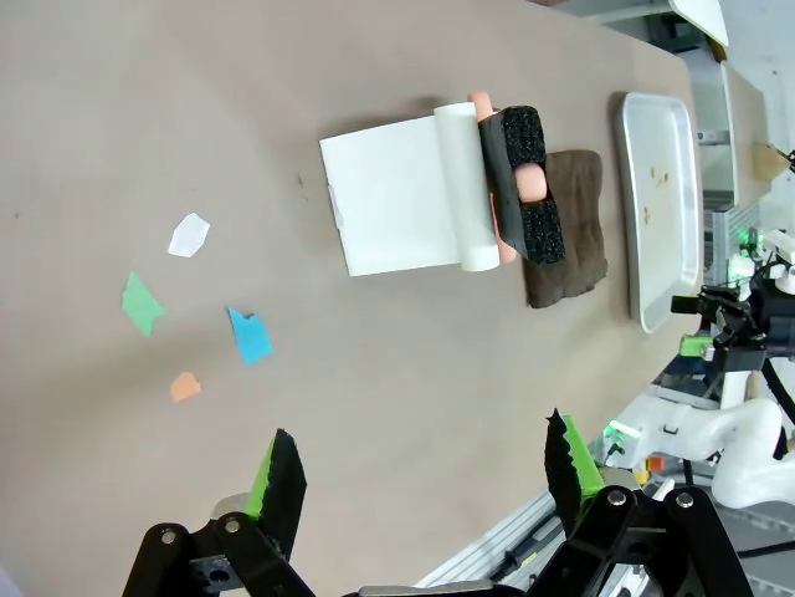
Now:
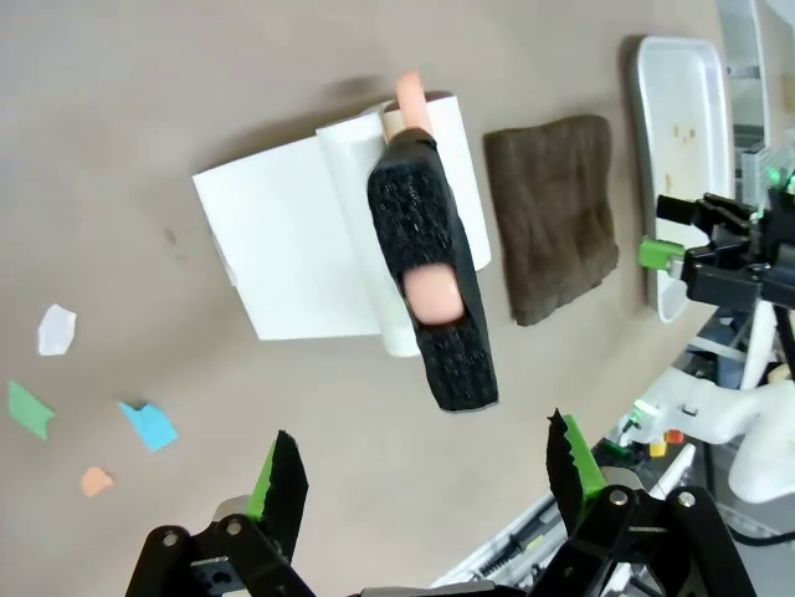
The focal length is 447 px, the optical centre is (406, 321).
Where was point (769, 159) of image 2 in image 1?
[738, 219]
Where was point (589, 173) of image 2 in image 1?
[585, 194]
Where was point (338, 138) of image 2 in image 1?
[449, 114]
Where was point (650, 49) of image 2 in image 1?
[633, 102]
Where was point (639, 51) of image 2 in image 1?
[624, 102]
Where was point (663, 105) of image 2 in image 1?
[642, 150]
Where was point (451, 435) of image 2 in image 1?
[479, 400]
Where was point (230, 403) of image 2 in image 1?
[318, 328]
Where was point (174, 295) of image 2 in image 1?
[292, 226]
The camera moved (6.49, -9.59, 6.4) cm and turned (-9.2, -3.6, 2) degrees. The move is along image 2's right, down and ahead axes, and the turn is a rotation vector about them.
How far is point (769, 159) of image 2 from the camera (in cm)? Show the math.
Same point in image 1: (738, 219)
Lens distortion: too large to triangulate
Depth: about 149.6 cm
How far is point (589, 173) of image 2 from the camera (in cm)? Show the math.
Same point in image 1: (585, 194)
Lens distortion: too large to triangulate
Depth: about 38.6 cm
